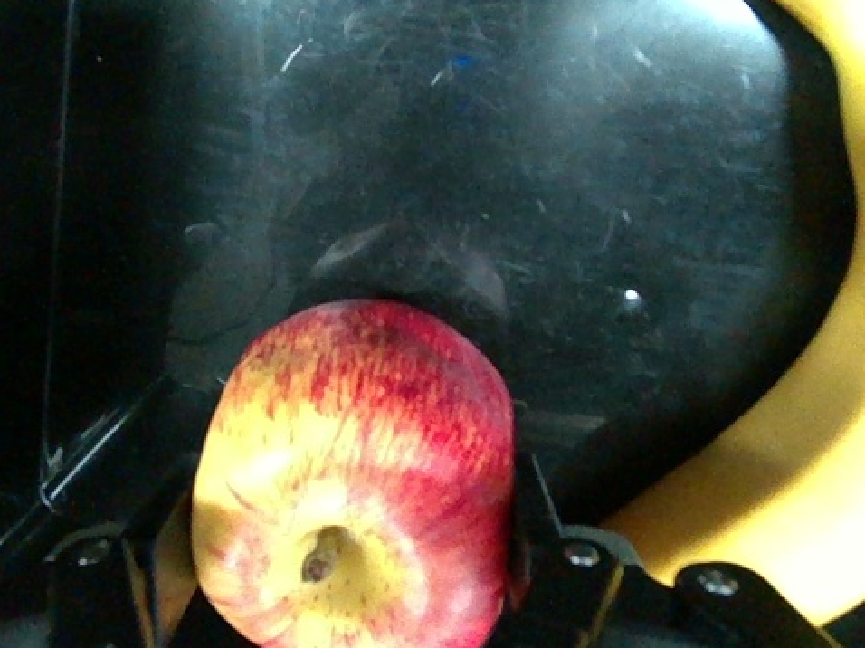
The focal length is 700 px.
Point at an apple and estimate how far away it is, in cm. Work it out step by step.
Location: (355, 471)
Edge pixels: (194, 485), (511, 485)
Apparent span = 511 − 194 = 317 px
True span ≈ 6.0 cm
Depth = focal length × true span ÷ apparent span = 700 × 6.0 ÷ 317 = 13.2 cm
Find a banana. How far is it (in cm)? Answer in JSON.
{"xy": [838, 480], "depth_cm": 13.7}
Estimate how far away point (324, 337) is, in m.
0.139
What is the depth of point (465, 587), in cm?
12.5
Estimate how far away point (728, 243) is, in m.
0.164
